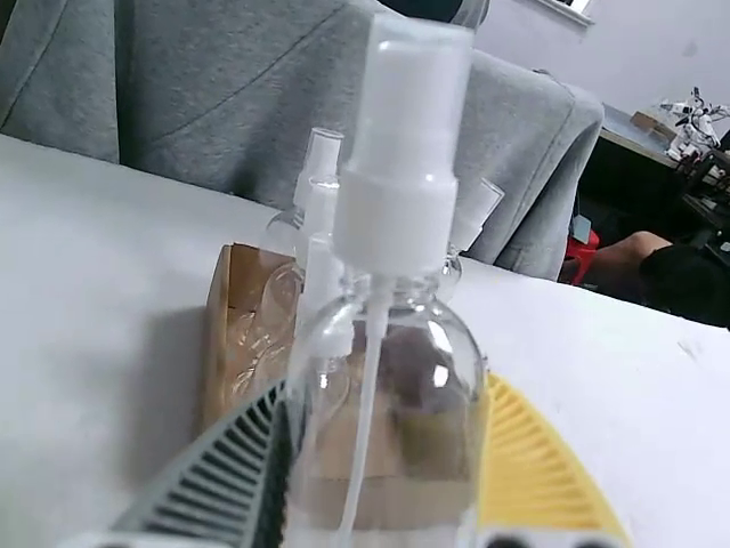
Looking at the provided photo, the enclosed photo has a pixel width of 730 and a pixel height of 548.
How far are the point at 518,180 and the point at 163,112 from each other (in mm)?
343

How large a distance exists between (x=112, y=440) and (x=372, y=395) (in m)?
0.206

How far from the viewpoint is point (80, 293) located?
302mm

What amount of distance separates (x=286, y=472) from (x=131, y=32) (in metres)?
0.429

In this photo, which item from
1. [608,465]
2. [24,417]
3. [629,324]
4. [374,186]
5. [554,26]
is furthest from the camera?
[554,26]

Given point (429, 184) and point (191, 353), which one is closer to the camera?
point (429, 184)

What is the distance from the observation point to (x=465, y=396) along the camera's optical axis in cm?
9.2

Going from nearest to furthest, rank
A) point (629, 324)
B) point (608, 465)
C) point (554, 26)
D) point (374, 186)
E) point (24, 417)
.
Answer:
point (374, 186) → point (24, 417) → point (608, 465) → point (629, 324) → point (554, 26)

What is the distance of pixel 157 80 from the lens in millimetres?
425

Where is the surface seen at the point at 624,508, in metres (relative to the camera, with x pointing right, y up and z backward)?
(0.171, -0.156, -0.346)

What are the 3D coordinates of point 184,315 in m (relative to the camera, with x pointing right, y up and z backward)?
(-0.114, -0.025, -0.318)

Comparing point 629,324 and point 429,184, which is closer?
point 429,184

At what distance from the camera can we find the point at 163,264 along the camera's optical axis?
350 mm

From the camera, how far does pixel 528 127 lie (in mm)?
480

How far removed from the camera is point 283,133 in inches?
18.17

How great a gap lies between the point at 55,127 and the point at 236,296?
229 mm

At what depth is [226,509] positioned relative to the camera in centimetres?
8.2

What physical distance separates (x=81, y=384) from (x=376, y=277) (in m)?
0.232

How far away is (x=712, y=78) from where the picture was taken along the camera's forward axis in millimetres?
2309

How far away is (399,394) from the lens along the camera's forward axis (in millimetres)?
88

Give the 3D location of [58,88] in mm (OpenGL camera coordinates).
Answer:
(-245, 147, -407)

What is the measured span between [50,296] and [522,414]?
0.287 meters

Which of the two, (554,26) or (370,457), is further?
(554,26)
